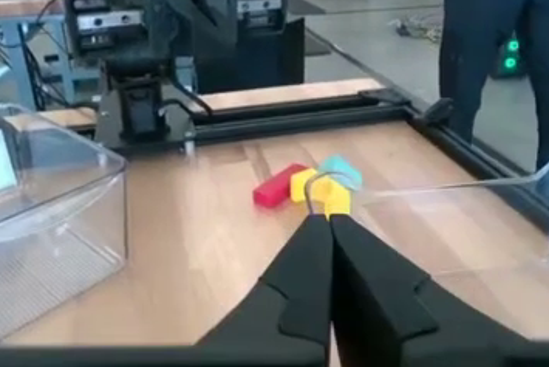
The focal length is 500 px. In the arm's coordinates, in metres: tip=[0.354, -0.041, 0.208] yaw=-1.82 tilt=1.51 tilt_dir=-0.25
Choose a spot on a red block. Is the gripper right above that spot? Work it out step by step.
Red block: at (272, 192)
Spot straight below the gripper: below the image
Offset right in the image: about -0.029 m
Offset up in the image: about 0.366 m
Image right, in the arm's axes = (cos(yaw), sin(yaw)) = (cos(-1.82), sin(-1.82)) = (-0.247, -0.969)
Image up, in the arm's axes = (-sin(yaw), cos(yaw)) = (0.969, -0.247)
Move = offset right * image right + offset up * image up = -0.029 * (-0.247, -0.969) + 0.366 * (0.969, -0.247) = (0.362, -0.062) m
Target = tip + move = (0.354, -0.041) + (0.362, -0.062) = (0.716, -0.103) m
Length of the move = sqrt(0.362^2 + (-0.062)^2) = 0.367 m
Lined up (within 0.02 m)? 0.367 >= 0.02, so no
